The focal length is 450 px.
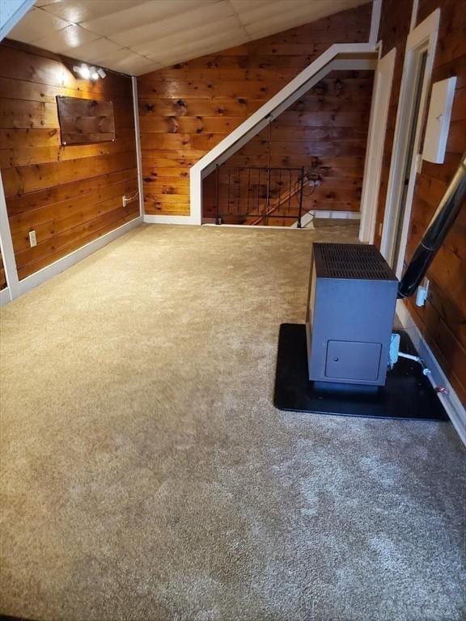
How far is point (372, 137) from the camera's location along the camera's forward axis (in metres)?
4.85

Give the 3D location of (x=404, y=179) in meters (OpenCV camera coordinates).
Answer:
(1.40, -1.07, 3.63)

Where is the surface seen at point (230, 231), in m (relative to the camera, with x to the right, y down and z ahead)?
(-0.04, -1.01, 5.70)

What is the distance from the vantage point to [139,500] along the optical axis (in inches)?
60.7

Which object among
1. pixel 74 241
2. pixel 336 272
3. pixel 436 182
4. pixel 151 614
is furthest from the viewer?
pixel 74 241

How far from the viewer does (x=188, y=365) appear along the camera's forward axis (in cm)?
245

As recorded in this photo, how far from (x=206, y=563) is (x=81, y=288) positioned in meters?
2.73

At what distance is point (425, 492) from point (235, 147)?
5.91m

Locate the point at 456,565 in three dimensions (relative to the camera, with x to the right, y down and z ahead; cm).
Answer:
(65, 75, 130)

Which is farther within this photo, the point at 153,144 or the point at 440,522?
the point at 153,144

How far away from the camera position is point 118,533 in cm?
142

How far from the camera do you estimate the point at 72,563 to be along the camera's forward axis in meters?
1.32

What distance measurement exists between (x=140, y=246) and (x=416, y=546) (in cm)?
418

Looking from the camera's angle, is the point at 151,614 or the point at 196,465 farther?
the point at 196,465

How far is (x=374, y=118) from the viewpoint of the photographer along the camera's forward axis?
15.5 feet

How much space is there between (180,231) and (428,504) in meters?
4.69

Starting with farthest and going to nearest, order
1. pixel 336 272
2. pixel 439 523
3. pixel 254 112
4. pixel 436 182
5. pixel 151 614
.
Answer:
pixel 254 112, pixel 436 182, pixel 336 272, pixel 439 523, pixel 151 614

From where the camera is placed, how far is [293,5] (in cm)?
416

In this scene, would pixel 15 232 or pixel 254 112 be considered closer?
pixel 15 232

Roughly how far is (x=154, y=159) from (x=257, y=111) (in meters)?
1.48

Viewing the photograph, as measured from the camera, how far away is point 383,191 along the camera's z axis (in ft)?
13.3

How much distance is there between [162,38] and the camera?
13.5 feet

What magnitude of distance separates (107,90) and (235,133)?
1.59 meters
